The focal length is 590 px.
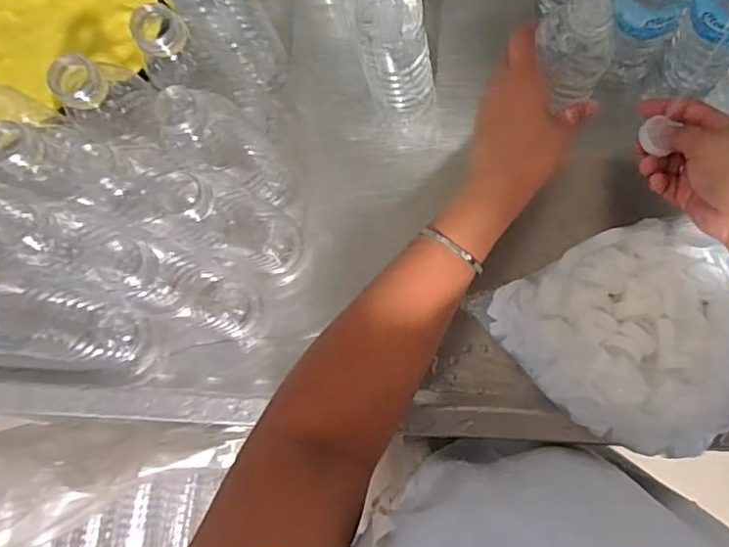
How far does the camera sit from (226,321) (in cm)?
55.9

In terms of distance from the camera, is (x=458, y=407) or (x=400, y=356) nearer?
(x=400, y=356)

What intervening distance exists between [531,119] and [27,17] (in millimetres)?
507

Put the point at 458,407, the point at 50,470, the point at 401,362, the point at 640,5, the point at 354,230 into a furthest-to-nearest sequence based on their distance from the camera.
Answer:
the point at 50,470
the point at 354,230
the point at 458,407
the point at 640,5
the point at 401,362

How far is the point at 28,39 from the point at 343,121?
0.998 ft

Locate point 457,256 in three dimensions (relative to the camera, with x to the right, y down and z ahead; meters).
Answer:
(0.065, -0.011, 0.395)

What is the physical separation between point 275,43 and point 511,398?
385 millimetres

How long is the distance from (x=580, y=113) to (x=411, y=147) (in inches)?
6.51

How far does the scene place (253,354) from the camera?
0.558 meters

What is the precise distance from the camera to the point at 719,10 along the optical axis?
0.408 metres

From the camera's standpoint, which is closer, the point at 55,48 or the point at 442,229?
the point at 442,229

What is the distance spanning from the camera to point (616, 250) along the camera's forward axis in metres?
0.447

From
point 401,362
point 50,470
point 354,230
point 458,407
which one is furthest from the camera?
point 50,470

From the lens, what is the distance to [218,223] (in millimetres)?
549

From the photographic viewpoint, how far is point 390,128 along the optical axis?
554mm

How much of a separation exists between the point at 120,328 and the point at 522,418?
35.7 centimetres

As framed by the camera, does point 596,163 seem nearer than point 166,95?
No

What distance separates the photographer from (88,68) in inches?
17.17

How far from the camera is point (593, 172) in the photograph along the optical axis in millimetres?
545

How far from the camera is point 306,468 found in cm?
33.0

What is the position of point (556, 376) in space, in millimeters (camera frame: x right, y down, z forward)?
(151, 80, 439)

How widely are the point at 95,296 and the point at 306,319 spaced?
0.165m

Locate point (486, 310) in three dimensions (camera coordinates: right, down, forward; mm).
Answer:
(107, 32, 494)
